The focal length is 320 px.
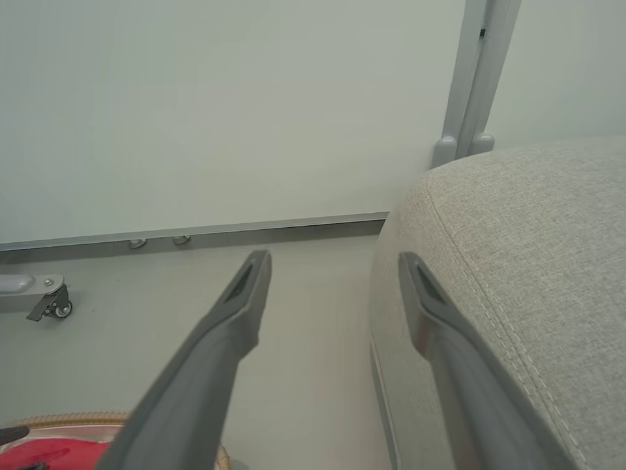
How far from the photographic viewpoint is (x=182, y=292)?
2.105 feet

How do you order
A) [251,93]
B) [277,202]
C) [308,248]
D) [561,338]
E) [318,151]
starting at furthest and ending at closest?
[308,248] > [277,202] > [318,151] > [251,93] > [561,338]

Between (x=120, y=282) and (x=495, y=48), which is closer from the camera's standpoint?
(x=495, y=48)

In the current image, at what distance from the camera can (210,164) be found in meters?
0.580

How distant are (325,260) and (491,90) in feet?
1.412

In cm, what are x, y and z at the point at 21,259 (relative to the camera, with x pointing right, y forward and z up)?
(-69.4, 75.2, -5.8)

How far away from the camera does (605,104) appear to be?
1.727 ft

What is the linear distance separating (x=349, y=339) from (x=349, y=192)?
0.277 m

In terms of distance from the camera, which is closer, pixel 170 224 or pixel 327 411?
pixel 327 411

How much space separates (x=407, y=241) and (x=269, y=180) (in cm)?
38.1

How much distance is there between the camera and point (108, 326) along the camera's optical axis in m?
0.594

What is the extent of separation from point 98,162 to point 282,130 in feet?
1.092

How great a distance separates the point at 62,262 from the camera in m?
0.740

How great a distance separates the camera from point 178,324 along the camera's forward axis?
58.4cm

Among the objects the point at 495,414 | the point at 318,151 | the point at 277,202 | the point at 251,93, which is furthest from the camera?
the point at 277,202

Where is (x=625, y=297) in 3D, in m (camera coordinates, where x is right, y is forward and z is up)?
(0.166, 0.158, -0.033)

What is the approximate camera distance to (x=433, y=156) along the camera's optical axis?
58.3 cm

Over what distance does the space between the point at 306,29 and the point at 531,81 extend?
0.376 m

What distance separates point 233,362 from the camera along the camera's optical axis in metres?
0.079

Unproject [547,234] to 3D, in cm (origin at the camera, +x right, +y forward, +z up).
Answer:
(15.5, 20.3, 0.1)

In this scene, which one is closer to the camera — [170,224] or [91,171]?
[91,171]

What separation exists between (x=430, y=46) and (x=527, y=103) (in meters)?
0.209

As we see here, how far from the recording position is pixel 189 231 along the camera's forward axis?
2.225ft
